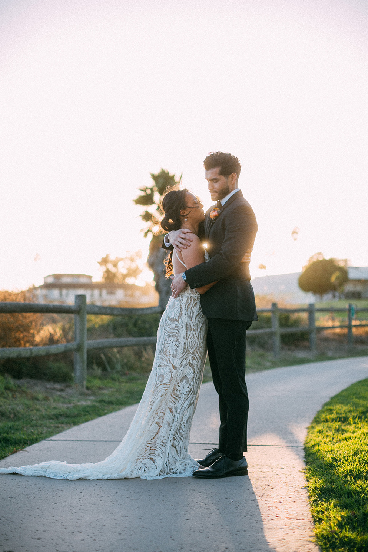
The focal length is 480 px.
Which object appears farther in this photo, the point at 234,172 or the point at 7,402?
the point at 7,402

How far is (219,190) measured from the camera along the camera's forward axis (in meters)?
3.03

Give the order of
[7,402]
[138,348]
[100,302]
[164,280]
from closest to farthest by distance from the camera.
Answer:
[7,402] < [138,348] < [164,280] < [100,302]

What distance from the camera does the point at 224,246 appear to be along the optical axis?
2.82 m

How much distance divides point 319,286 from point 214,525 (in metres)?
56.6

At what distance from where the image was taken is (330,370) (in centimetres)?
827

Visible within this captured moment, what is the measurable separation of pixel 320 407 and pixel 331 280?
52.4 m

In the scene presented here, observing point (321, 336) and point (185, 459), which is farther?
point (321, 336)

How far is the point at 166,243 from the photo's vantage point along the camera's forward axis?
3.12 meters

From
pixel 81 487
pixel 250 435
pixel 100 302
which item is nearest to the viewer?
pixel 81 487

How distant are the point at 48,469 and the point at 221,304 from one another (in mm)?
1452

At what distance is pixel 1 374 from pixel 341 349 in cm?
953

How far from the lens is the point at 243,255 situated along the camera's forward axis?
285cm

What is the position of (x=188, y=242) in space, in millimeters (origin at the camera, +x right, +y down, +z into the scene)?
(26, -211, 2979)

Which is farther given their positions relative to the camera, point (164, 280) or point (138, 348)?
point (164, 280)

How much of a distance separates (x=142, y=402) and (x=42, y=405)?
2600 millimetres

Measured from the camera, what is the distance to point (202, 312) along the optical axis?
3.04 meters

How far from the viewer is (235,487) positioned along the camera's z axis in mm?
2697

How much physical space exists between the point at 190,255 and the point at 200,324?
1.50ft

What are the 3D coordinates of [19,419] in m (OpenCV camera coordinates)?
(-1.55, 1.36, 4.50)

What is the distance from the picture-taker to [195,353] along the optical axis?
3055 mm

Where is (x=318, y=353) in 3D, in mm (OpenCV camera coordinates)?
(3431, 1975, 12133)

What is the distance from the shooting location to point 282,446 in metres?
3.55
